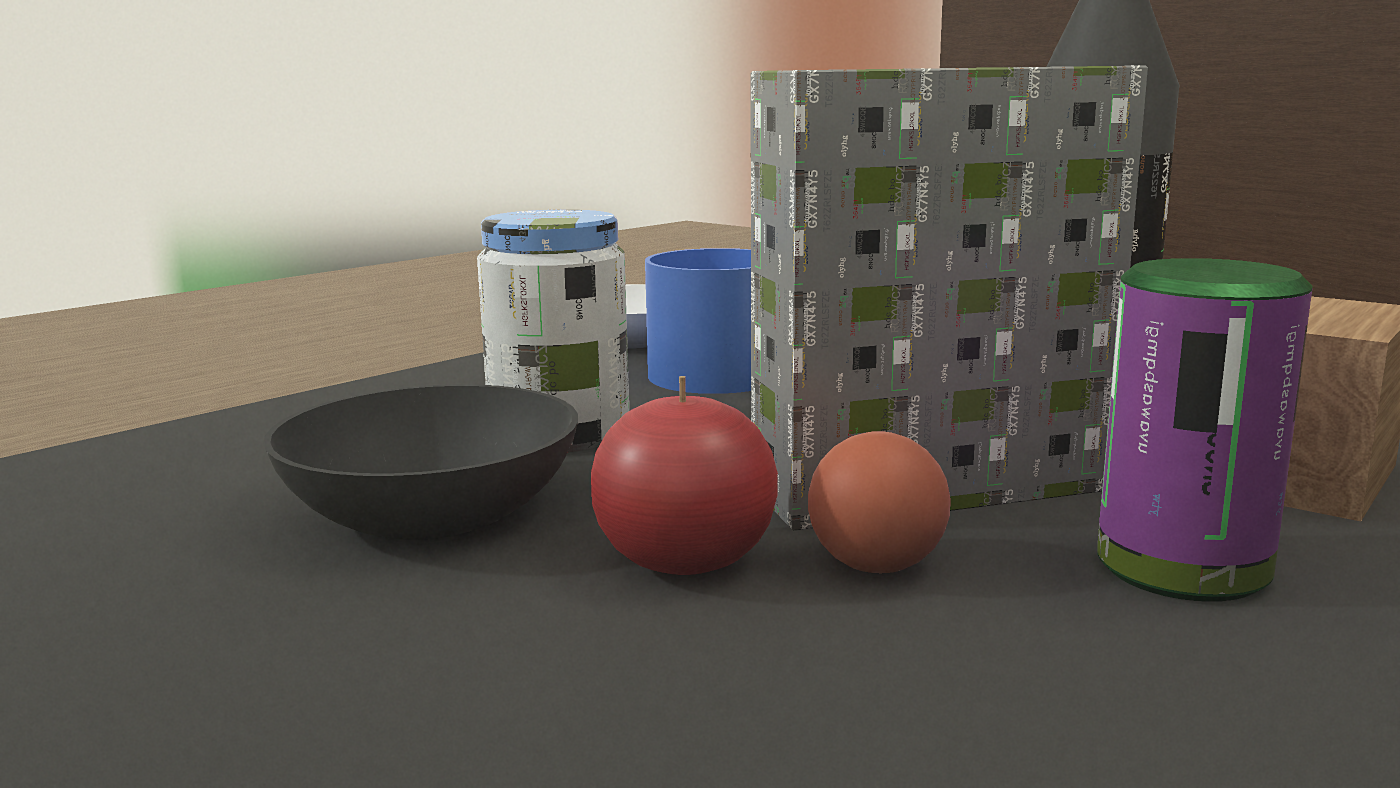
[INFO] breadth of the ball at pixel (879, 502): 5.5 centimetres
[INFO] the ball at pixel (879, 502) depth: 43.3 centimetres
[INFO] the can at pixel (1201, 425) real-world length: 12.9 centimetres
